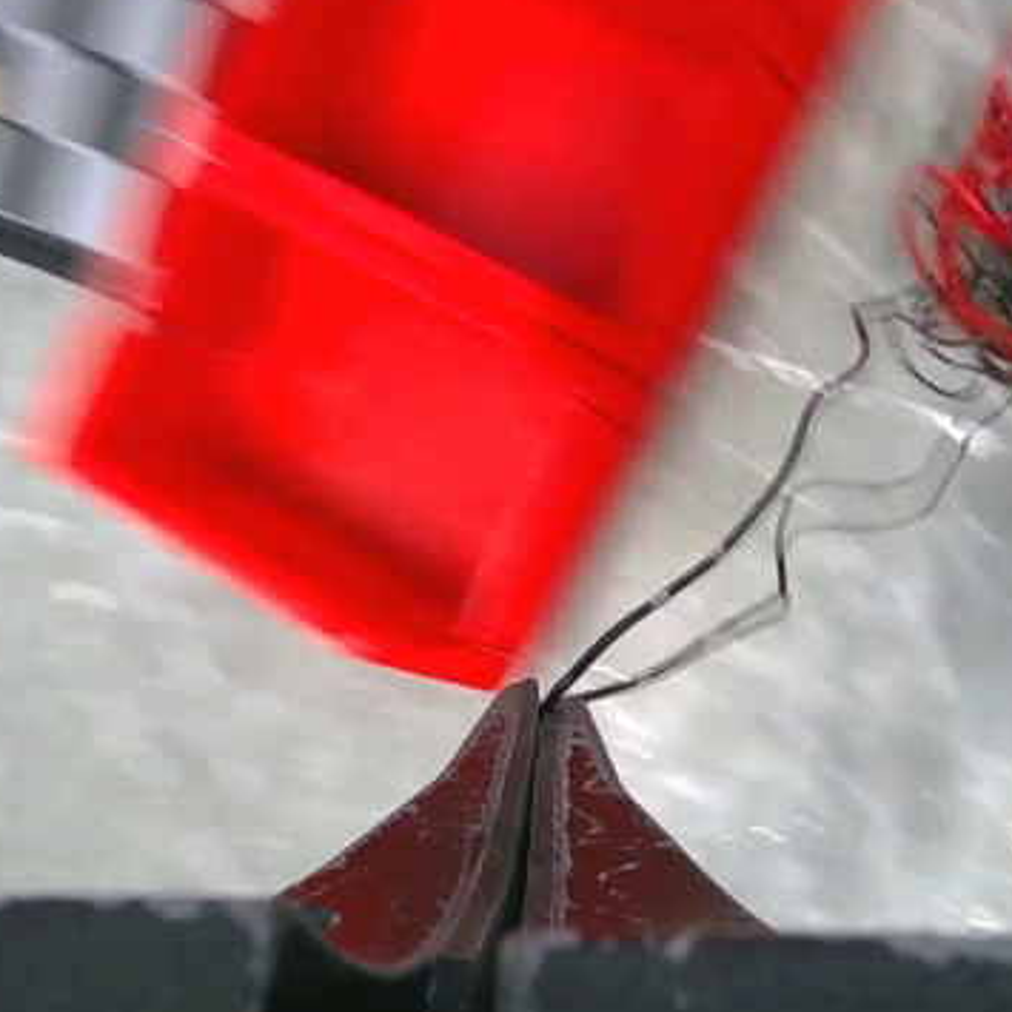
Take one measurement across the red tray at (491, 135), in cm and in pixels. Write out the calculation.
Actual size ≈ 18.1 cm
Edge pixels: (214, 54), (706, 307)
Size in pixels = √((706 − 214)² + (307 − 54)²) = 553 px
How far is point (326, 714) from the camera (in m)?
0.445
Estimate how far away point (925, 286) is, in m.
0.381
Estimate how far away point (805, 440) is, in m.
0.394
